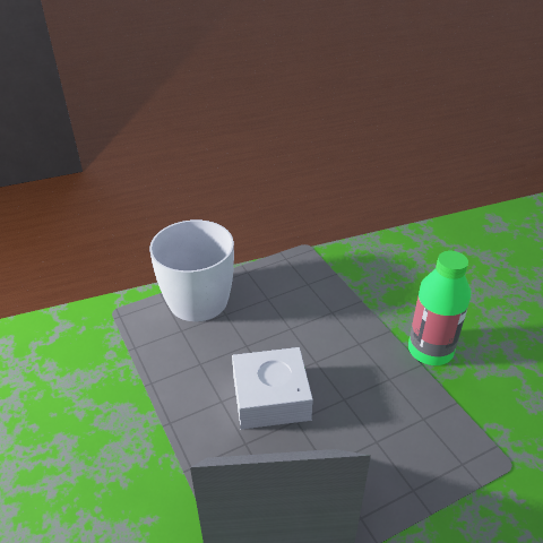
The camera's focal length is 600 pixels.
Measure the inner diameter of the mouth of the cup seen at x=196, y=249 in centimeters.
9.5 cm

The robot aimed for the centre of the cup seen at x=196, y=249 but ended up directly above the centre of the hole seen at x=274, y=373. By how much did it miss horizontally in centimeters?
17.8 cm

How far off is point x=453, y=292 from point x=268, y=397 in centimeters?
21.9 cm

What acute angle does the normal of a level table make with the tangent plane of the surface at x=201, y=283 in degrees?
3 degrees

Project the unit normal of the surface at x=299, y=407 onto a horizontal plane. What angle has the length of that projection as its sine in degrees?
90 degrees

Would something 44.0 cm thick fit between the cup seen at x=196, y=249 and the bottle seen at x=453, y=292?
No

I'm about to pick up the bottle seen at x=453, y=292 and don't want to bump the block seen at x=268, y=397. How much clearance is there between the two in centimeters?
13.3 cm

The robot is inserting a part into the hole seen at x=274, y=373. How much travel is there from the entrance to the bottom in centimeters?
0.3 cm

